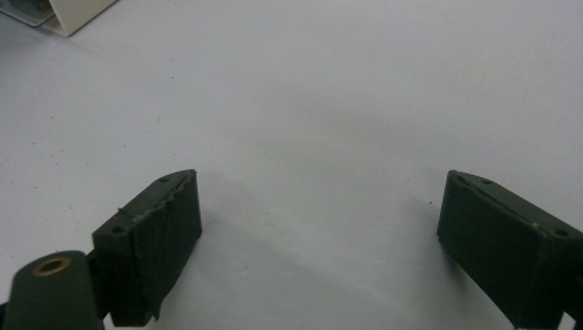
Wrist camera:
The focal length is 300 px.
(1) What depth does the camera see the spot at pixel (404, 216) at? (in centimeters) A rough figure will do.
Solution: ~14 cm
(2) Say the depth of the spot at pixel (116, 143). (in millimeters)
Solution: ~160 mm
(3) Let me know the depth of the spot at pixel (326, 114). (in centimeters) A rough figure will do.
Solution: ~17 cm
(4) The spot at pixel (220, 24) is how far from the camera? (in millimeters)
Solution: ~210 mm
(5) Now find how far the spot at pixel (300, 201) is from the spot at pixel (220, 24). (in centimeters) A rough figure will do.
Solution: ~15 cm
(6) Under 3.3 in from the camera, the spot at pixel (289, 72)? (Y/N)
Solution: N
